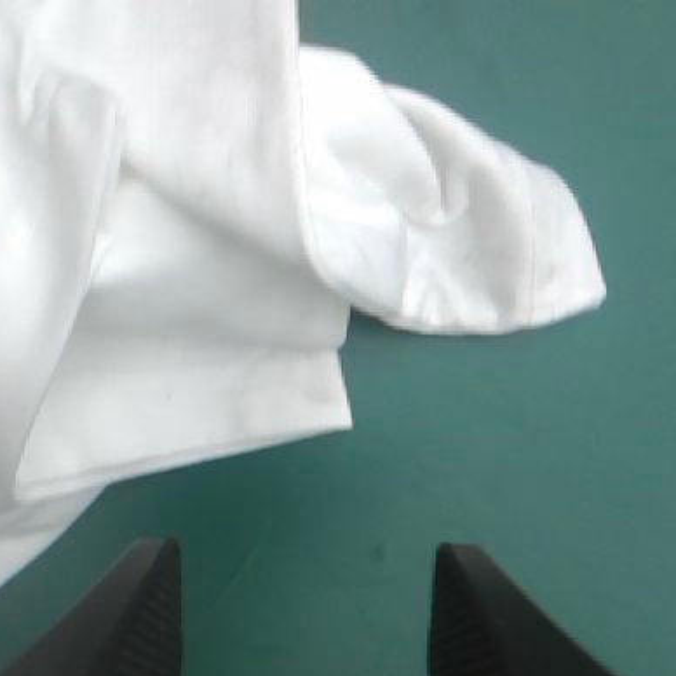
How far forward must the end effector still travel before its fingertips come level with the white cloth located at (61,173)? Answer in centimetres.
About 9.5cm.
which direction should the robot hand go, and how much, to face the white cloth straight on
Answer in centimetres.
5.5cm to the left, 4.7cm up.
